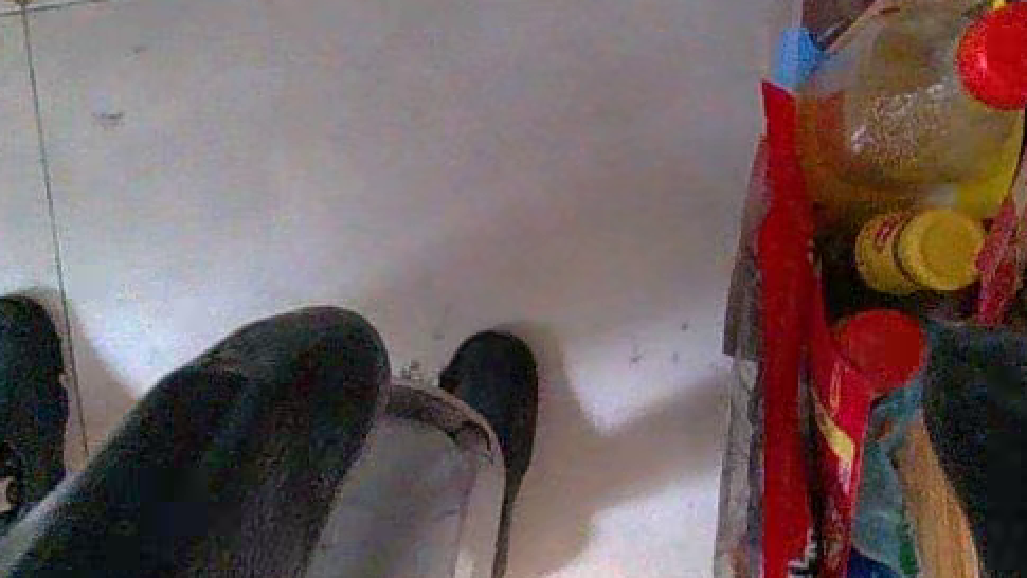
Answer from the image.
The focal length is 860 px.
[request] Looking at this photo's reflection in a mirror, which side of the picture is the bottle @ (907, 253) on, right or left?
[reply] Left
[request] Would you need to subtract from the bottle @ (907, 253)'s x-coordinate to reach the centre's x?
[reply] Yes
